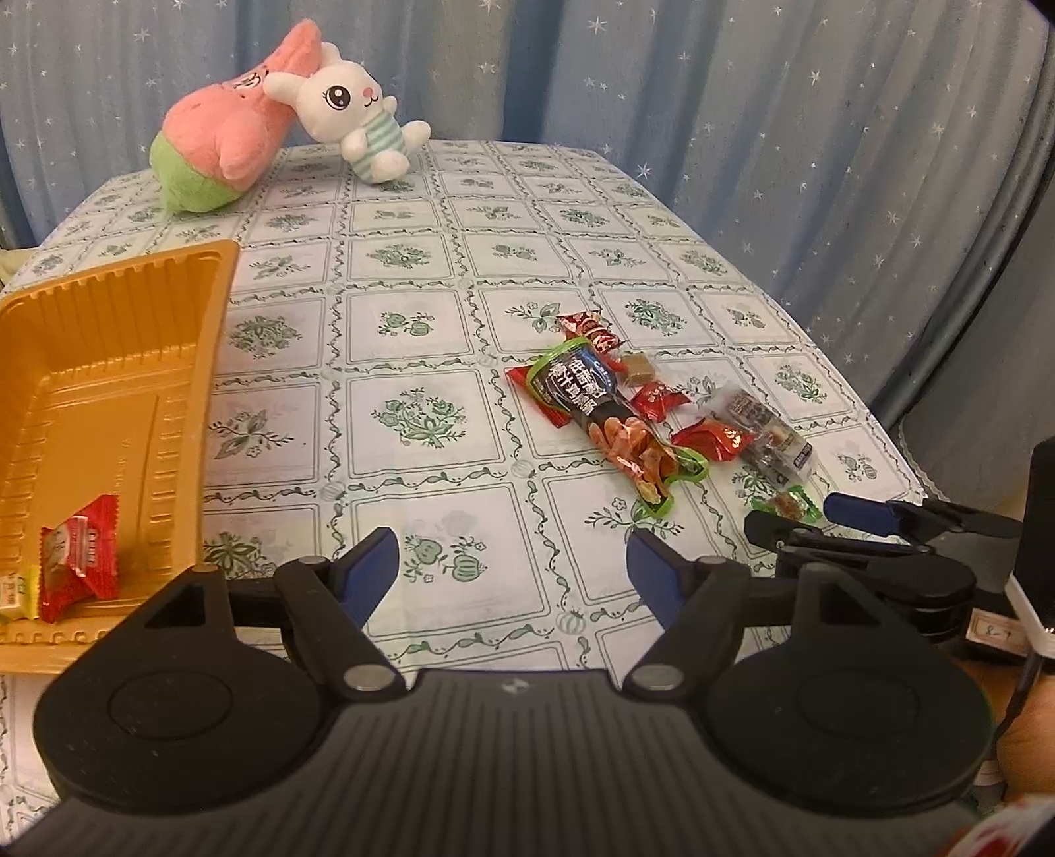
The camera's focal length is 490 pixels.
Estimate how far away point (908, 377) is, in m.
0.954
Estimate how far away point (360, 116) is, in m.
0.430
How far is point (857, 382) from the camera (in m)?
1.059
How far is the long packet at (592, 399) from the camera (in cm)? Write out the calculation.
Real size ≈ 10.4 cm
Endpoints: (546, 352), (673, 482)
Size in the image = √((673 − 546)² + (482 − 352)²) = 182 px
Distance = focal length × real size / size in the image = 490 × 10.4 / 182 = 28.0 cm
